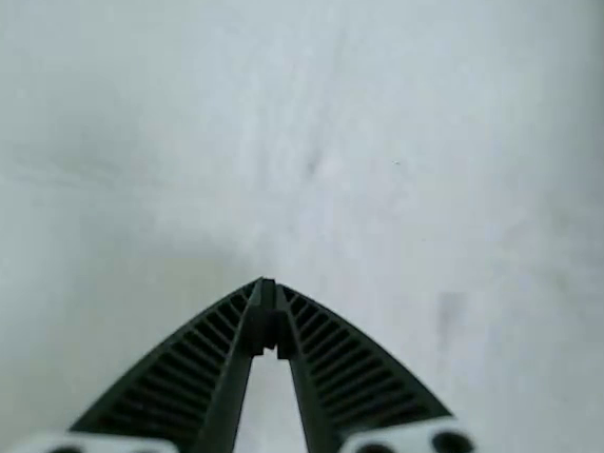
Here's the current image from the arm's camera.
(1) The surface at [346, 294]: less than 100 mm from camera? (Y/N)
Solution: N
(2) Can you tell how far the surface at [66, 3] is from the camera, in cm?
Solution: ~22.5 cm
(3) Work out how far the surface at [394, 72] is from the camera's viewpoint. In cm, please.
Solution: ~18.8 cm
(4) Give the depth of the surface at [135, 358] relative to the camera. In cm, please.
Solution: ~16.3 cm
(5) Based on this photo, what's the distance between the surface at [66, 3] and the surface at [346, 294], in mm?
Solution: ~191 mm
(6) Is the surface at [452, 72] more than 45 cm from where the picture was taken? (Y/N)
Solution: N
